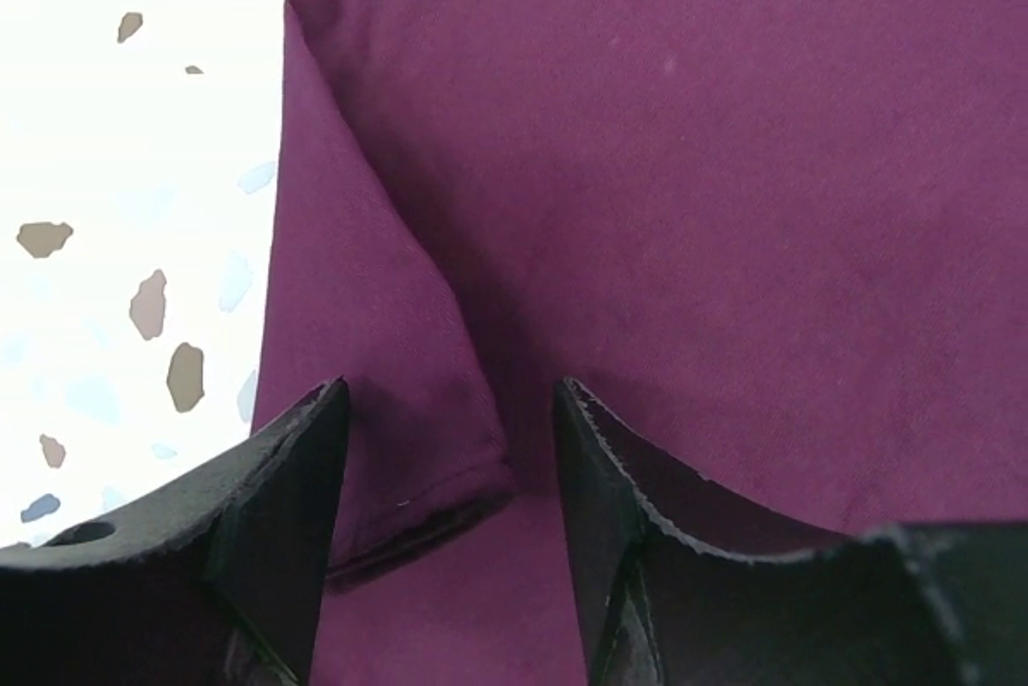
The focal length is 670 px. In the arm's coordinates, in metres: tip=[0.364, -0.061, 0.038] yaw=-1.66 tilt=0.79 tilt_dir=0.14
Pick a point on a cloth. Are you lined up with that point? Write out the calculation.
Cloth: at (662, 134)
Spot straight below the gripper: (466, 376)
Gap right in the picture ≈ 0.044 m
Gap up in the picture ≈ 0.057 m
Picture right, in the arm's axes = (cos(yaw), sin(yaw)) = (cos(-1.66), sin(-1.66)) = (-0.089, -0.996)
Picture up, in the arm's axes = (-sin(yaw), cos(yaw)) = (0.996, -0.089)
Move = gap right × picture right + gap up × picture up = 0.044 × (-0.089, -0.996) + 0.057 × (0.996, -0.089) = (0.053, -0.049) m
Target = tip + move = (0.364, -0.061) + (0.053, -0.049) = (0.417, -0.110) m
Distance to move = √(0.053² + (-0.049)²) = 0.072 m
Lined up (within 0.02 m)? 0.072 ≥ 0.02, so no
